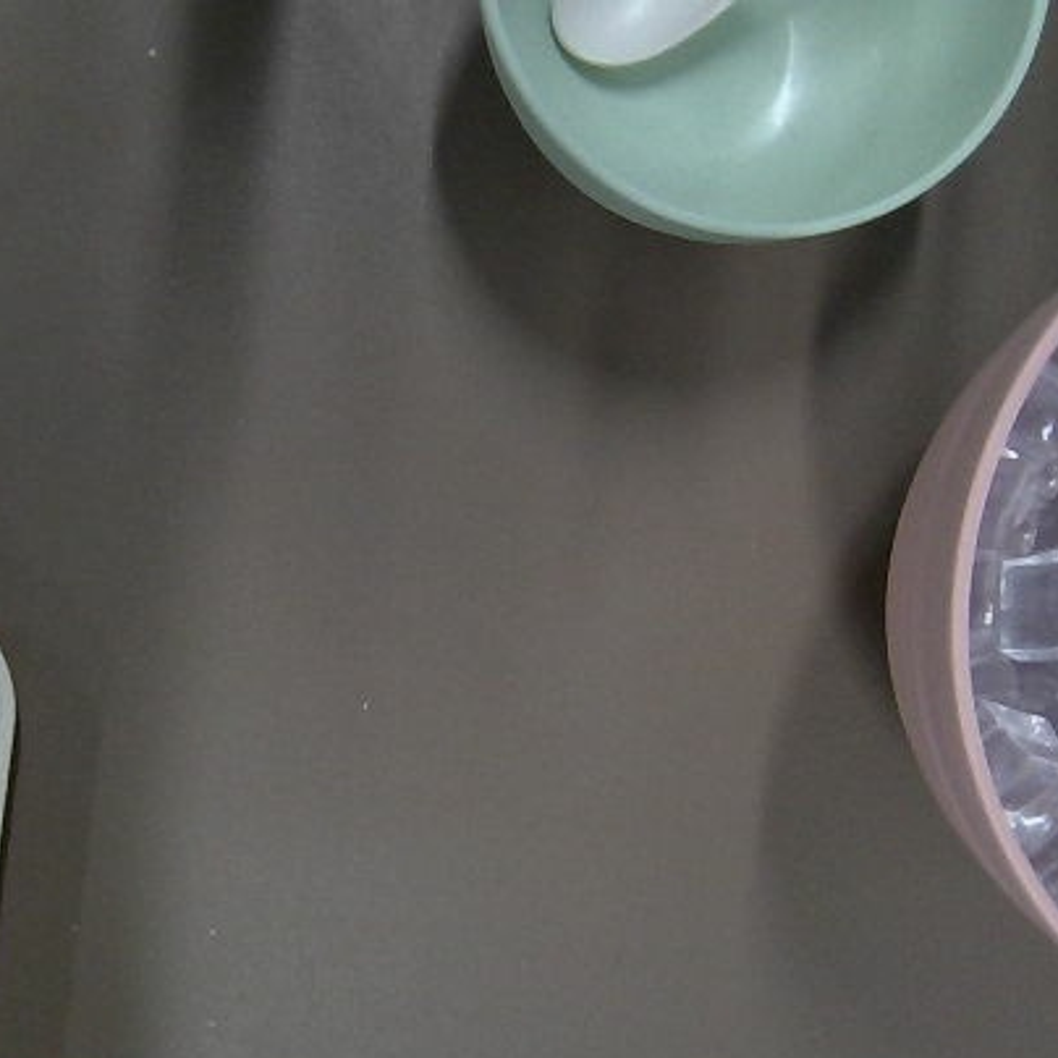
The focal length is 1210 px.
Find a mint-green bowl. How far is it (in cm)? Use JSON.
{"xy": [800, 119], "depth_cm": 32.3}
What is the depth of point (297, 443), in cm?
33.2
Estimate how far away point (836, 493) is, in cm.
33.9
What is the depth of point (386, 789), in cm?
33.6
